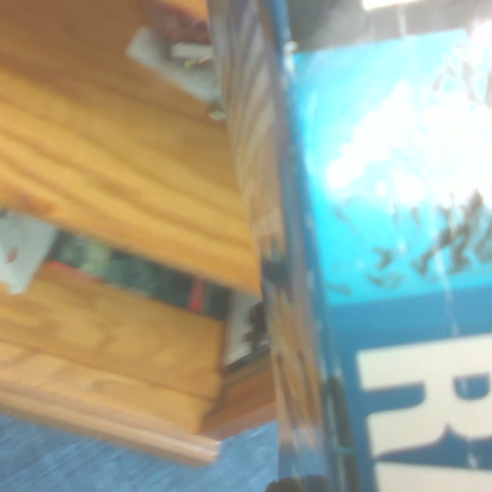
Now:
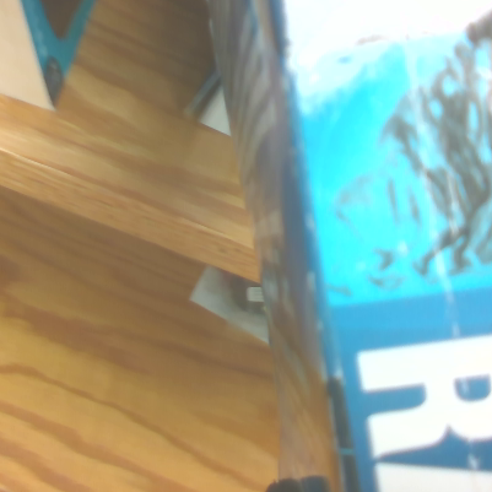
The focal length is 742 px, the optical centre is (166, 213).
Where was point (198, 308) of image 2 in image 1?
[132, 61]
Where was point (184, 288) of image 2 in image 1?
[121, 44]
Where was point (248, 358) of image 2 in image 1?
[173, 99]
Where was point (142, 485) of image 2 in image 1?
[93, 183]
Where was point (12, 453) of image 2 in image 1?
out of view
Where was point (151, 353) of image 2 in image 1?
[97, 91]
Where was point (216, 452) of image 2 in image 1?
[147, 164]
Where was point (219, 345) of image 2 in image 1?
[150, 88]
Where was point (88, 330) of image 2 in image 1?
[46, 69]
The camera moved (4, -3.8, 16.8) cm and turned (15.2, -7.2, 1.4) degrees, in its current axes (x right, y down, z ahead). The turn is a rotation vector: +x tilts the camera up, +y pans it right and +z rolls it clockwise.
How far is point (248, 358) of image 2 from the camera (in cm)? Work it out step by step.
Match in image 1: (173, 99)
Lens distortion: small
With the camera's turn undone = (173, 99) rotated by (-15.2, 7.2, -1.4) degrees = (267, 296)
Parallax in y = 296 − 358 = -62 px
Pixels from centre = 296 − 213 = 83 px
Depth = (focal length × move down − pixels from centre × move ahead) / parallax = (742 × (-3.8) − 83 × 16.8) / (-62) = (-2819.6 − 1394.4) / (-62) = -4214 / (-62) = 68.0 cm
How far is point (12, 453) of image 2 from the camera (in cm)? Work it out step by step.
Match in image 1: out of view, so can't triangulate
Estimated depth ≈ 55.4 cm
